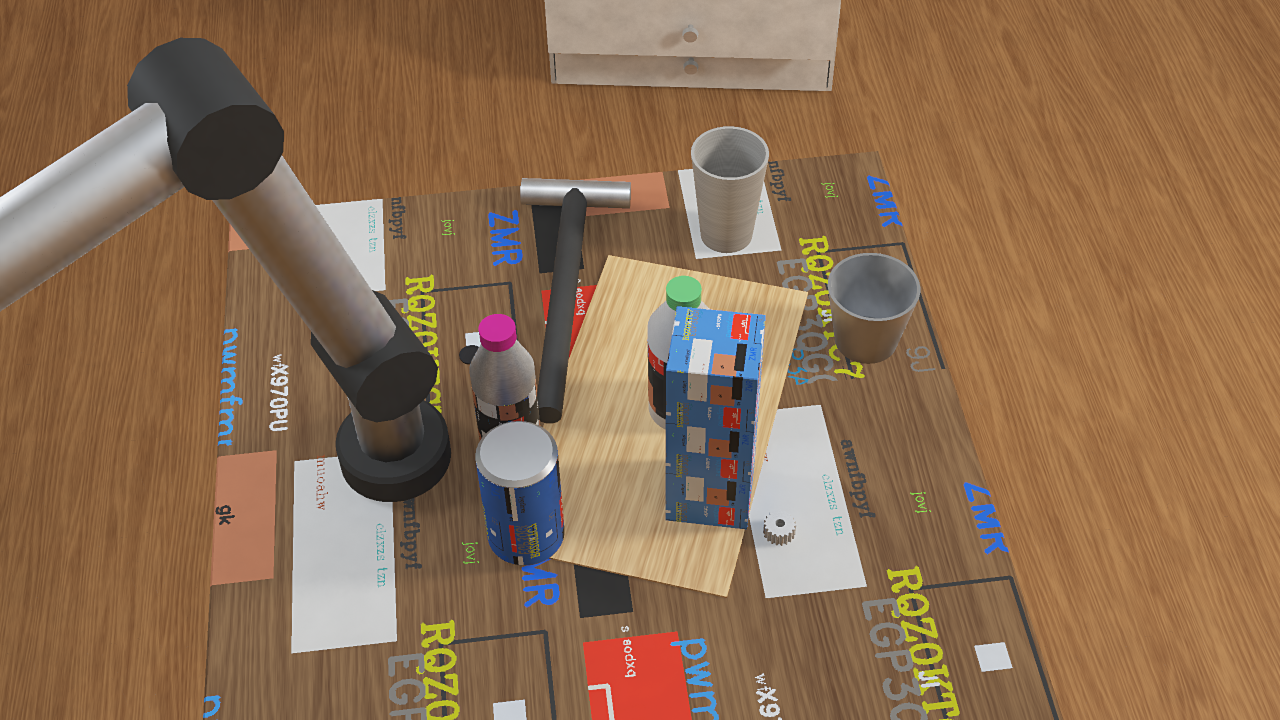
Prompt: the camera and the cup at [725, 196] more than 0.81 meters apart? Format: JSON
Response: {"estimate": true}

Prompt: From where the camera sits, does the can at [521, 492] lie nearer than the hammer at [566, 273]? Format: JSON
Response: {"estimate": true}

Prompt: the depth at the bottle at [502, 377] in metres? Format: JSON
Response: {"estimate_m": 1.31}

